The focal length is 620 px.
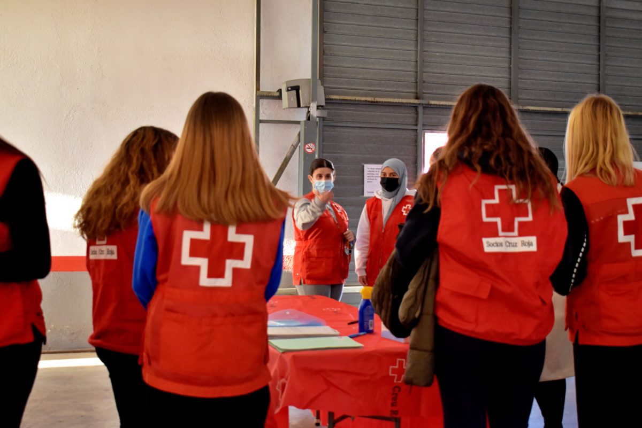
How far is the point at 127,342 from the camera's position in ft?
6.81

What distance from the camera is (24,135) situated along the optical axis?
573cm

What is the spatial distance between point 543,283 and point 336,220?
2.75 meters

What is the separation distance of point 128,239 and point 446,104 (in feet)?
17.2

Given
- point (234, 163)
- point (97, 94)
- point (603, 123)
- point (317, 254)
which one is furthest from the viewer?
point (97, 94)

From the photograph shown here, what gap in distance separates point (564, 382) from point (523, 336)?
1500mm

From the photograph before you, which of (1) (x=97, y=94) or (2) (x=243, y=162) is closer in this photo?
(2) (x=243, y=162)

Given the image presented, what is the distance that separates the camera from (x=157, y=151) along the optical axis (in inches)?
85.8

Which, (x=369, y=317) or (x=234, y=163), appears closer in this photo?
(x=234, y=163)

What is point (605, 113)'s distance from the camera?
84.5 inches

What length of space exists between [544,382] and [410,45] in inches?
179

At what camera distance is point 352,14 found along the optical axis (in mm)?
6449

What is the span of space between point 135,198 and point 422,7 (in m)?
5.34

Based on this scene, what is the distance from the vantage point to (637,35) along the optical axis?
728 centimetres

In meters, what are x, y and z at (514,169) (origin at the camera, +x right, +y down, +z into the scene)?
(0.55, -0.13, 1.75)

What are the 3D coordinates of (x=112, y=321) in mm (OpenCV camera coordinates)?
(-704, 362, 2080)

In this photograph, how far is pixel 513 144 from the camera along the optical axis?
1.81 metres

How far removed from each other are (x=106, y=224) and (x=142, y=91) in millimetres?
4177

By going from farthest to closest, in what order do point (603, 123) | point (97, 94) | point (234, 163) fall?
point (97, 94) → point (603, 123) → point (234, 163)

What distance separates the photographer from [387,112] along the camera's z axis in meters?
6.62

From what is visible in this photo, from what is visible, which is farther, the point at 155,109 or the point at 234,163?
the point at 155,109

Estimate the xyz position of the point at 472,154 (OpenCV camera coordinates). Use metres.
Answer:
(0.44, -0.17, 1.78)

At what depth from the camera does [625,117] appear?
736 cm
